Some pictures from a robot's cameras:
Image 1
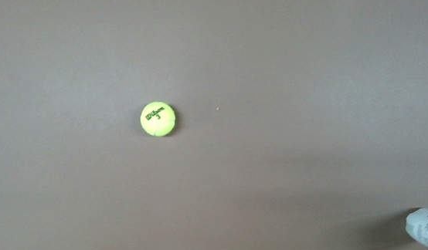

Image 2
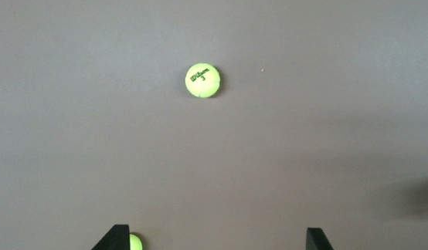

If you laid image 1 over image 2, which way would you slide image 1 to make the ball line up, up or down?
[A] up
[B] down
[A] up
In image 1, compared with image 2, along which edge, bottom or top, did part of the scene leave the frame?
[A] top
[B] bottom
[B] bottom
